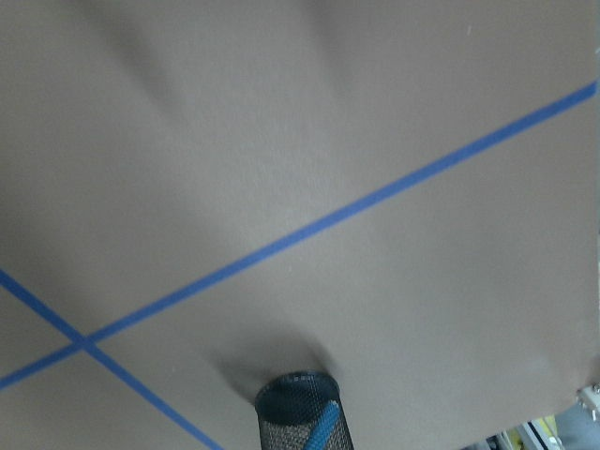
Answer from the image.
How far does the point at column 34, row 245 sit from the point at column 394, row 294 in m? 0.27 m
distance from camera to the point at column 34, row 245 in m? 0.28 m
So how far away from us is the point at column 480, row 48 in this picture in m? 0.25 m
